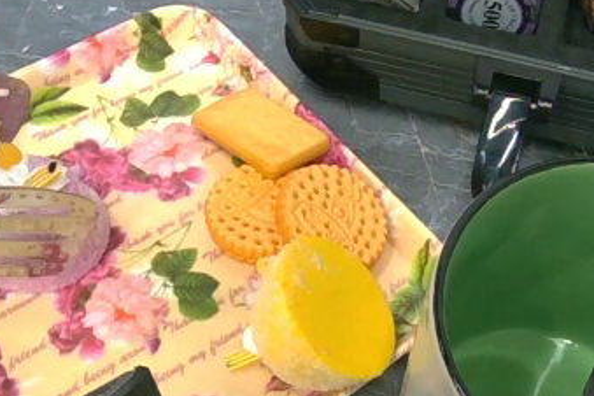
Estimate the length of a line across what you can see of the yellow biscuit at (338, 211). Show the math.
Actual span ≈ 4.6 cm
Edges: (278, 194), (387, 226)
Apparent span = √((387 - 278)² + (226 - 194)²) = 114 px
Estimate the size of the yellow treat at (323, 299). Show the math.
Actual span ≈ 5.3 cm
Edges: (323, 239), (323, 389)
Apparent span = 389 - 239 = 150 px
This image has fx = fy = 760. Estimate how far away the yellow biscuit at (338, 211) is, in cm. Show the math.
Distance from the camera = focal length × actual span / apparent span = 760 × 4.6 / 114 = 30.7 cm
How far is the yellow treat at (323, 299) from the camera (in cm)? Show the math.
Distance from the camera = focal length × actual span / apparent span = 760 × 5.3 / 150 = 26.9 cm
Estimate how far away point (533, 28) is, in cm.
33.1
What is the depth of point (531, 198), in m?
0.22
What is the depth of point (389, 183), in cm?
34.2
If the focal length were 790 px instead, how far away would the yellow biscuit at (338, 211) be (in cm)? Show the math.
Distance from the camera = focal length × actual span / apparent span = 790 × 4.6 / 114 = 31.9 cm
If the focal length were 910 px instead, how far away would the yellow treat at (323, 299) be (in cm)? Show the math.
Distance from the camera = focal length × actual span / apparent span = 910 × 5.3 / 150 = 32.2 cm
